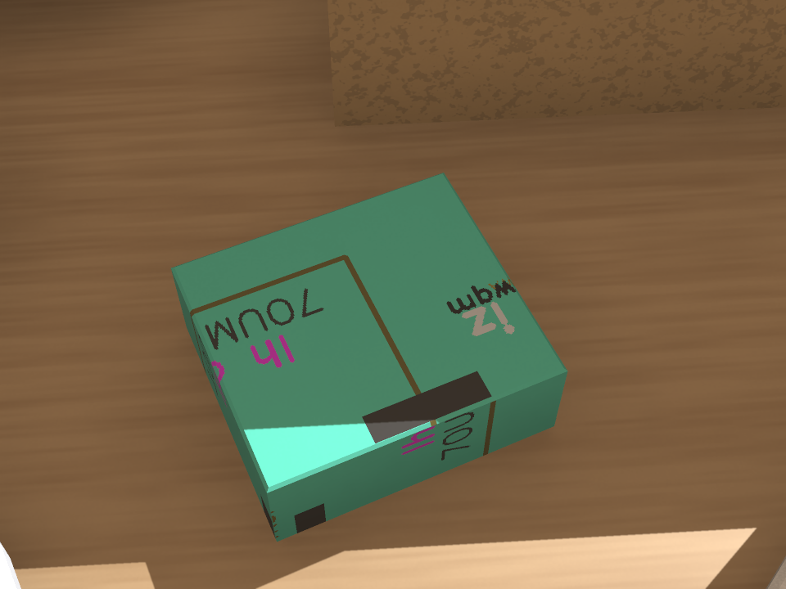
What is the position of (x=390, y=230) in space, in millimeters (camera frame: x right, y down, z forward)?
(-1, -17, 303)

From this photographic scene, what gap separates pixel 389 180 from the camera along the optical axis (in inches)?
13.84

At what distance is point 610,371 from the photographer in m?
0.31

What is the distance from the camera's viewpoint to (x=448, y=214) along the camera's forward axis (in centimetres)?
30.6

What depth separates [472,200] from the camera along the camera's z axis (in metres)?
0.35

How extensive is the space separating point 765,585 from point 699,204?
117mm

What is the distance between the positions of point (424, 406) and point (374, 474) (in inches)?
0.83

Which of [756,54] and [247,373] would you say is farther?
[756,54]

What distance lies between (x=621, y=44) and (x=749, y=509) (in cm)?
13.9

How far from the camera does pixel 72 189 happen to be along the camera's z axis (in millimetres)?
349

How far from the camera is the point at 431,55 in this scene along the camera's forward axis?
341 mm

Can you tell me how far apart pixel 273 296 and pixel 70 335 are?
6.6 centimetres

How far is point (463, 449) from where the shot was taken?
0.952ft

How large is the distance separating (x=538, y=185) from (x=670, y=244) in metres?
0.04

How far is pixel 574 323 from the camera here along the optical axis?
0.32 m

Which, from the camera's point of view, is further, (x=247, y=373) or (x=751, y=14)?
(x=751, y=14)

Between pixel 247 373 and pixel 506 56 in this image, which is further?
pixel 506 56

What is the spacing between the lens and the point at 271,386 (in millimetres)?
277

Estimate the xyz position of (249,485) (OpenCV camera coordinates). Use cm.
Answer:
(-3.6, 4.8, 29.5)

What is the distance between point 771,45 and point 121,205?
0.20 m

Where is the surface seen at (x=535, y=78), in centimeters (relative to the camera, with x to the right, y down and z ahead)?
(4.3, -6.5, 35.2)
